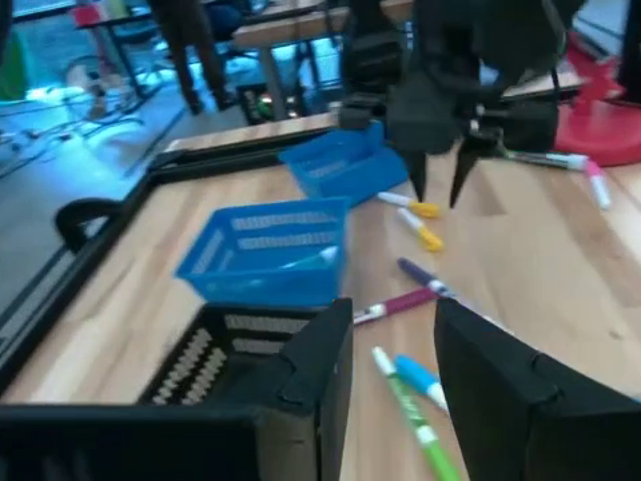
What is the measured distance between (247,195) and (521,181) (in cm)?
36.5

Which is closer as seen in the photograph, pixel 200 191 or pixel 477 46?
pixel 477 46

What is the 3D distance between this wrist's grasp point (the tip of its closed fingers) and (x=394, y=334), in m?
0.262

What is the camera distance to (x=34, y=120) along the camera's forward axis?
4.626 m

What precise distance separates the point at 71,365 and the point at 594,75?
65.5 cm

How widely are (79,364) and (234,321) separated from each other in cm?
17.6

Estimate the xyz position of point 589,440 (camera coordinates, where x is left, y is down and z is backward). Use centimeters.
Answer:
(-3.0, 2.2, -4.5)

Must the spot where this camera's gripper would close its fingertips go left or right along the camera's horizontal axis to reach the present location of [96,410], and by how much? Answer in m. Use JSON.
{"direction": "left", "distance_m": 0.038}

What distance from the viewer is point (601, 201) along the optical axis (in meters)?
0.429

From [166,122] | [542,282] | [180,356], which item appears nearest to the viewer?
[180,356]

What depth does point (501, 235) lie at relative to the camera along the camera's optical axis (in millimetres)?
428

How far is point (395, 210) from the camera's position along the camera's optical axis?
20.14 inches

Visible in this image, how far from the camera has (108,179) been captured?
321.0 centimetres

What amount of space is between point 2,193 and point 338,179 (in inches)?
149.93

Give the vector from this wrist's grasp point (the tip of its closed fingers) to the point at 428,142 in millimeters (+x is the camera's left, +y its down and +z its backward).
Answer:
(-59, -92, -202)

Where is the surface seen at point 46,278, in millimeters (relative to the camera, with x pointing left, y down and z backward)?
(1393, 195, -2314)

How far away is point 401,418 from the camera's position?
298 millimetres

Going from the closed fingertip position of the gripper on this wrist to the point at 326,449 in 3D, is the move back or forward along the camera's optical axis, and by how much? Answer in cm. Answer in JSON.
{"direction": "back", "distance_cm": 4.0}

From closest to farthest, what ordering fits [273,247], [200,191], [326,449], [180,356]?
[326,449]
[180,356]
[273,247]
[200,191]

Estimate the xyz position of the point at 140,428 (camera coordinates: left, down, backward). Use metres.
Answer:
(0.015, 0.015, -0.036)

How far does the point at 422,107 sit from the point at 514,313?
18.3 cm

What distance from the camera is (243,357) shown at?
1.228 ft

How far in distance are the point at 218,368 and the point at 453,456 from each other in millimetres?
197

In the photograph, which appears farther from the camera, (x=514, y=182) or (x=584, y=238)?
(x=514, y=182)

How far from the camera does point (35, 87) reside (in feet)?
15.900

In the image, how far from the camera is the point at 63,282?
20.47 inches
